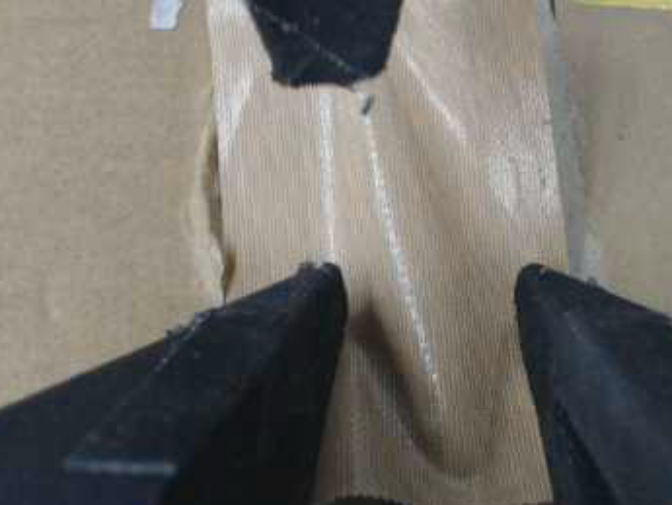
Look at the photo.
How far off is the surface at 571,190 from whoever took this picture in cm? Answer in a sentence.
The photo places the surface at 571,190 at a depth of 18.3 centimeters.
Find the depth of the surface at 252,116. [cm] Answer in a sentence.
The z-distance from the camera to the surface at 252,116 is 18.1 centimeters.
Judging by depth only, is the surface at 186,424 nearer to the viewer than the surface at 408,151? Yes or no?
yes
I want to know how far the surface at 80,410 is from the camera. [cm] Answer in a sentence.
The depth of the surface at 80,410 is 11.1 centimeters.
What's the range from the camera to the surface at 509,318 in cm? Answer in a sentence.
The distance from the camera to the surface at 509,318 is 16.7 centimeters.
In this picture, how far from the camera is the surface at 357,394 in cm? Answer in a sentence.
From the viewpoint of this photo, the surface at 357,394 is 16.3 centimeters away.
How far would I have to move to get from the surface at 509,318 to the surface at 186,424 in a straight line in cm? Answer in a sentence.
From the surface at 509,318 to the surface at 186,424 it is 7.4 centimeters.
